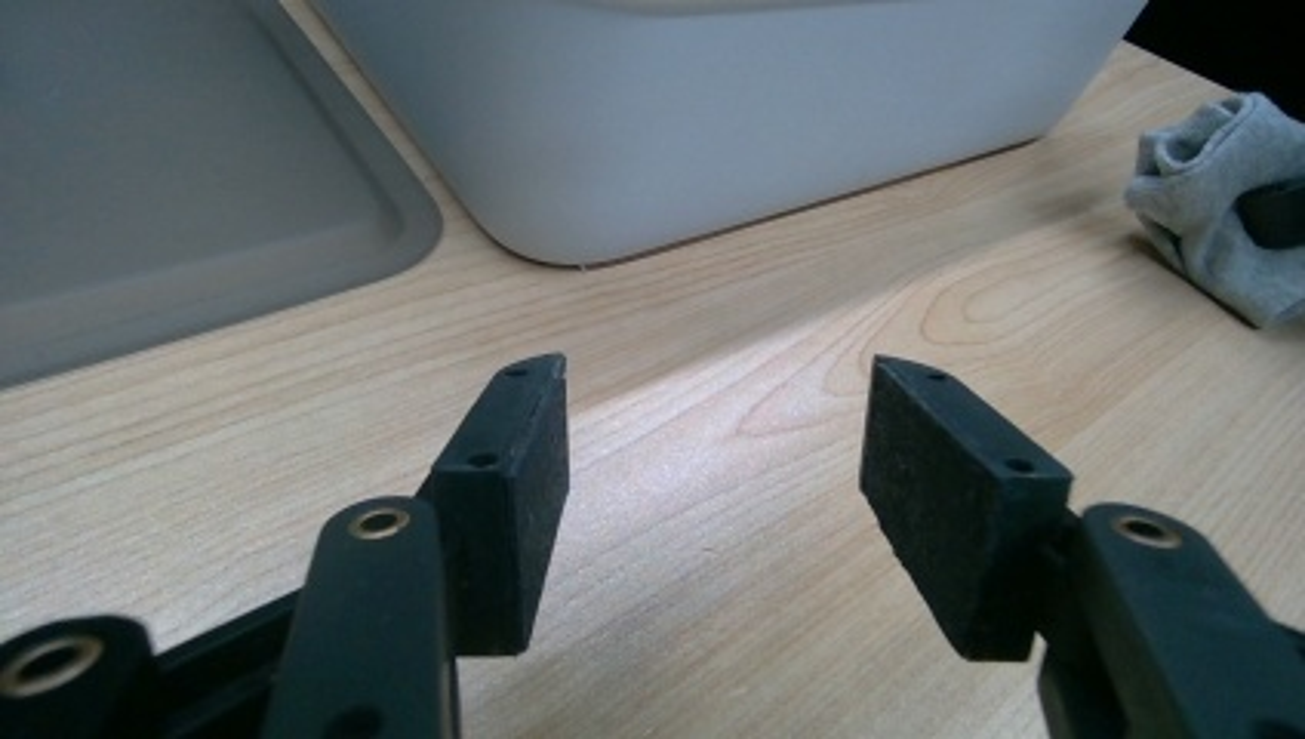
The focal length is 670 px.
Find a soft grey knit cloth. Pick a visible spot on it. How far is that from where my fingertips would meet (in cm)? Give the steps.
Where the fingertips would meet: at (709, 414), depth ≈ 11.4 cm
Soft grey knit cloth: at (1229, 152), depth ≈ 22.5 cm
Ahead = object depth - fingertip depth = 22.5 - 11.4 = 11.1 cm
Right of the fingertips ≈ 18.6 cm
Down from the fingertips ≈ -8.2 cm
Straight-line distance = √(ahead² + right² + down²) = √(11.1² + 18.6² + (-8.2)²) = 23.2 cm
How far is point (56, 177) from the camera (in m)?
0.176
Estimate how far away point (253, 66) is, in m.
0.230
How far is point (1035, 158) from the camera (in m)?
0.306
